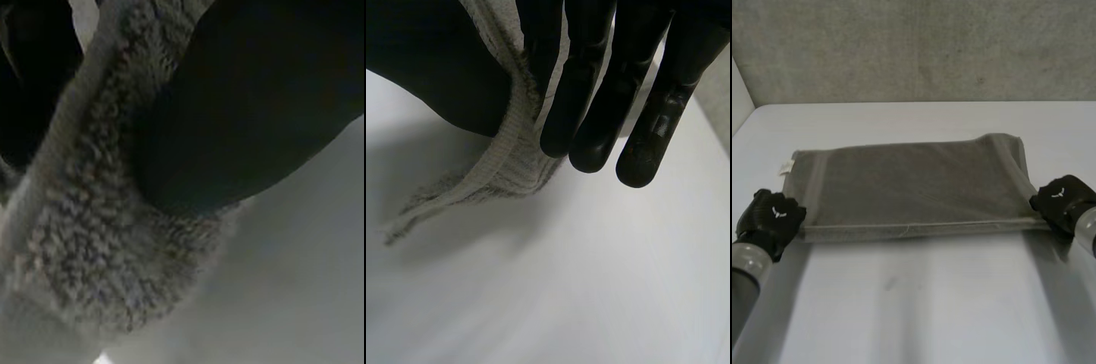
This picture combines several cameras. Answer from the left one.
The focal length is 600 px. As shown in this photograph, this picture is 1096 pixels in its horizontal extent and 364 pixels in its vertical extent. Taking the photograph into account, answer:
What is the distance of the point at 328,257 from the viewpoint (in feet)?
0.570

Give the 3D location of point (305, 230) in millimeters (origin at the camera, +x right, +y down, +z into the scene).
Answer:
(36, 15, 183)

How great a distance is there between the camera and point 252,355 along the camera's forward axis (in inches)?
6.96

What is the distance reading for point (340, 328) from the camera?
0.162 metres

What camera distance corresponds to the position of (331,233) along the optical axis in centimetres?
17.6

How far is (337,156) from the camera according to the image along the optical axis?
18.6cm

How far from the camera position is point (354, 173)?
180 millimetres

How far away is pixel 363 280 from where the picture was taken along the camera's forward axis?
0.163 m

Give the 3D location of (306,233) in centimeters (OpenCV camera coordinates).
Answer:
(3.6, 1.5, 18.2)

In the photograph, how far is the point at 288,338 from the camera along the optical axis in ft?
0.561

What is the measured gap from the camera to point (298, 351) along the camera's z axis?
0.548 ft

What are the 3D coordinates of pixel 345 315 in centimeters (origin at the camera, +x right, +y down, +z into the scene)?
(4.2, 3.5, 16.2)
